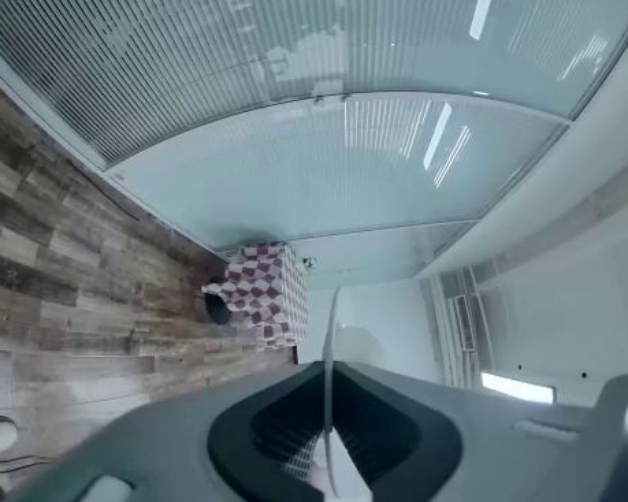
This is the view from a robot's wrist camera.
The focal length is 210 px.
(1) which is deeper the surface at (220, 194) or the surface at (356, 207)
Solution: the surface at (356, 207)
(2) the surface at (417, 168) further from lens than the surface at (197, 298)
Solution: no
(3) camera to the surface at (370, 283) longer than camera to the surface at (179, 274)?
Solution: yes
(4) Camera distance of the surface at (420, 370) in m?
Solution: roughly 3.26m
